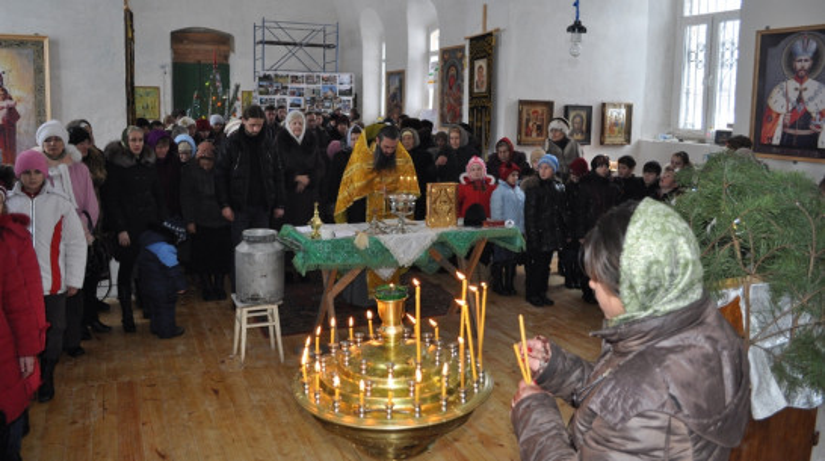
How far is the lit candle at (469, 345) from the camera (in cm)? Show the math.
Opposite edges: (464, 301), (476, 381)
Actual span ≈ 23.8 cm
Apparent span = √((476 - 464)² + (381 - 301)²) = 81 px
Focal length ≈ 740 px
Depth = focal length × actual span / apparent span = 740 × 23.8 / 81 = 217.4 cm
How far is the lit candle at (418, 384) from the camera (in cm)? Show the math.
Opposite edges: (419, 369), (417, 403)
Actual span ≈ 9.6 cm
Apparent span = √((419 - 417)² + (403 - 369)²) = 34 px
Depth = focal length × actual span / apparent span = 740 × 9.6 / 34 = 208.9 cm
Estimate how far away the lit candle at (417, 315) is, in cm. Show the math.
Opposite edges: (416, 278), (417, 363)
Actual span ≈ 24.4 cm
Apparent span = √((417 - 416)² + (363 - 278)²) = 85 px
Depth = focal length × actual span / apparent span = 740 × 24.4 / 85 = 212.4 cm
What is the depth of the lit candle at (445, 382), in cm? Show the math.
Opposite edges: (445, 362), (443, 399)
Actual span ≈ 10.5 cm
Apparent span = √((445 - 443)² + (399 - 362)²) = 37 px
Depth = focal length × actual span / apparent span = 740 × 10.5 / 37 = 210.0 cm
